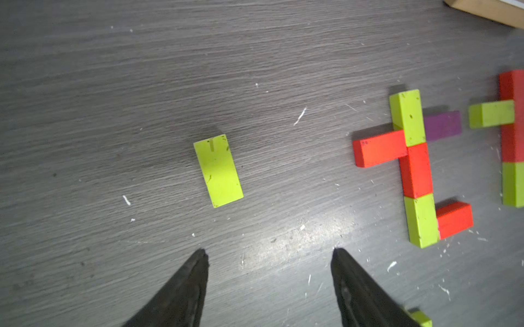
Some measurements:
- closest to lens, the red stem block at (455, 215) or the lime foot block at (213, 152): The lime foot block.
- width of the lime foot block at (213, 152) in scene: 3.0cm.
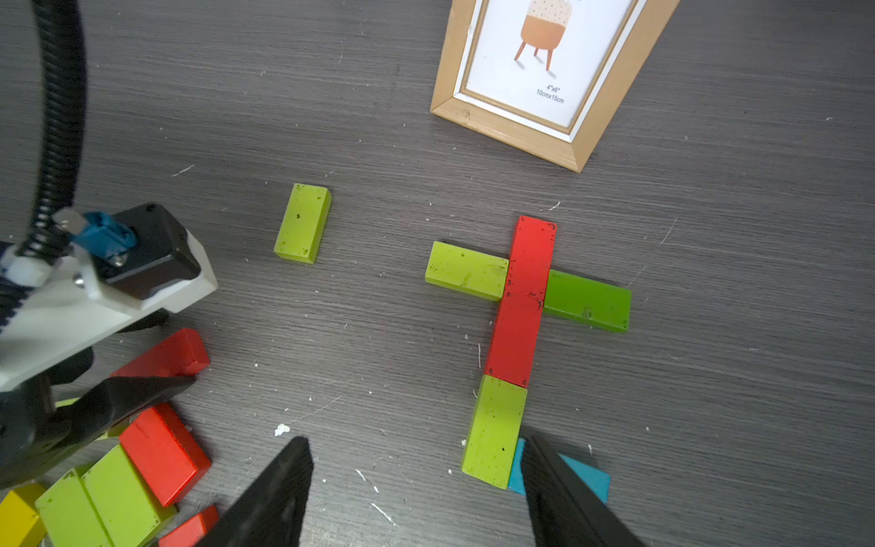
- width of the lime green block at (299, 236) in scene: 3.3cm.
